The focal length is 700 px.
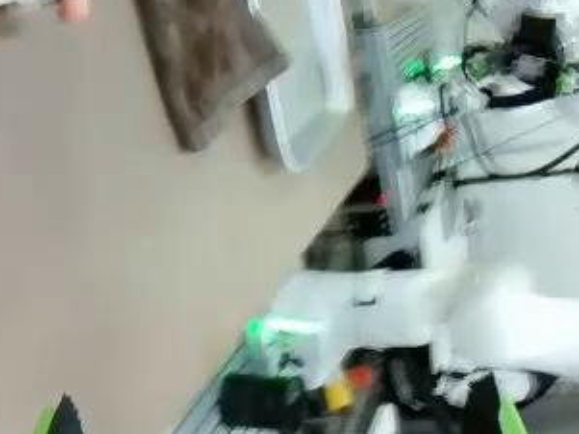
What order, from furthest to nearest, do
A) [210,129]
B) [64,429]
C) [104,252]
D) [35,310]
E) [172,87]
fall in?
[210,129], [172,87], [104,252], [35,310], [64,429]

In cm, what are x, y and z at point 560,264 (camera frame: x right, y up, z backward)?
(155.2, -27.6, -379.3)

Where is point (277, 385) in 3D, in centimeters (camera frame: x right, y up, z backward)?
(-1.3, -22.5, -91.8)

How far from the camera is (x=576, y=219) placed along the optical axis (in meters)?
3.664

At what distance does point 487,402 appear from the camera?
0.420 ft

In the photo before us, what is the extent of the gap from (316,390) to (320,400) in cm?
3.1

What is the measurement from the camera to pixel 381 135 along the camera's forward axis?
2049mm

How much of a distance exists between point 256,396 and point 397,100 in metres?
1.344

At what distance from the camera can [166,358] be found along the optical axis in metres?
0.543

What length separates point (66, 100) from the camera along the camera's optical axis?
1.436 ft

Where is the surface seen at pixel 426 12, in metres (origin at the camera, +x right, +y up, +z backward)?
(0.537, 0.780, -2.583)

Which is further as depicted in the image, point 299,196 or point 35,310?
point 299,196

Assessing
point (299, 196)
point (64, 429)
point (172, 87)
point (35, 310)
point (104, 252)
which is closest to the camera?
point (64, 429)

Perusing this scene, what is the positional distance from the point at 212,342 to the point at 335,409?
62.4 cm

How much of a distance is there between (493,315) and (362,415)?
47.6cm

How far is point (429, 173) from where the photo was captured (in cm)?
246.0

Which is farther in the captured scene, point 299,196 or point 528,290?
point 528,290

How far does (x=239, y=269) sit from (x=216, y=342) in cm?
8.2

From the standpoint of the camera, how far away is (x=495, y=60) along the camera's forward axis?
79.8cm

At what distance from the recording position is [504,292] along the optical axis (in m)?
0.909

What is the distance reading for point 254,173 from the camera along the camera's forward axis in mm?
710

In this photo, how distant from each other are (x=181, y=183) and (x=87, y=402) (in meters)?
0.204

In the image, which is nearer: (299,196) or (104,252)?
(104,252)
